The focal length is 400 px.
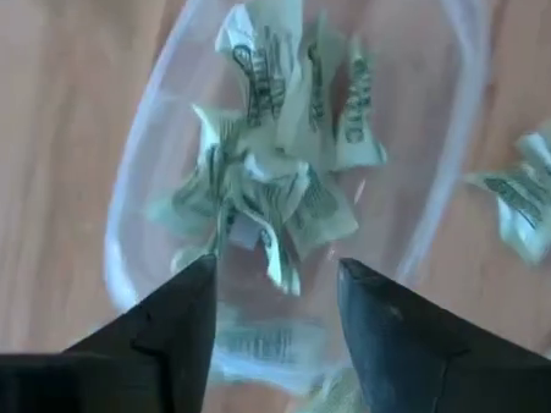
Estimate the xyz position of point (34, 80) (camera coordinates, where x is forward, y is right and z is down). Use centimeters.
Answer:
(15.3, -9.8, -5.1)

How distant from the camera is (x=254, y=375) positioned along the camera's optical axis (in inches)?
6.59

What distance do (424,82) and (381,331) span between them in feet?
0.436

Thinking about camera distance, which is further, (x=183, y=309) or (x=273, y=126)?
(x=273, y=126)

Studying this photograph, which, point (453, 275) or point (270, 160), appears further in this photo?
point (453, 275)

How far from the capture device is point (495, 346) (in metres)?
0.065

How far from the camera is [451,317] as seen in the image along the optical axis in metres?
0.075

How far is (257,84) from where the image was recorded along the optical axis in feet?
0.498

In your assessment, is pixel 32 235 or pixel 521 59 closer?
pixel 32 235

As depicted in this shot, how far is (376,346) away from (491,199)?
5.14 inches

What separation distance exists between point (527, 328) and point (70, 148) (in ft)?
0.717

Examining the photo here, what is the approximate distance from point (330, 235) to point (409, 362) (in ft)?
0.322

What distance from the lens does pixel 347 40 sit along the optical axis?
171 mm

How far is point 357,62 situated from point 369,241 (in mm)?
75

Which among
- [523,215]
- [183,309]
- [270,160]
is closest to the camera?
[183,309]

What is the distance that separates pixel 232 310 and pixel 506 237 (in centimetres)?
12.5

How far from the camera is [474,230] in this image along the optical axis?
0.185 metres

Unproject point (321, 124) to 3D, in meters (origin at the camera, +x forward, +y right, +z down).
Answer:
(0.158, 0.018, -0.032)

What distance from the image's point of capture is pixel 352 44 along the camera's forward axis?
0.172 meters

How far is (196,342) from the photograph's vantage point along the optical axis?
78mm

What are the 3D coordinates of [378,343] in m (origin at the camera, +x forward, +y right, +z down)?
(0.084, 0.021, 0.029)

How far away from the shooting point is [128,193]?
16.0cm

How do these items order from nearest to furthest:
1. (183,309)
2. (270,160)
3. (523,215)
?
(183,309), (270,160), (523,215)
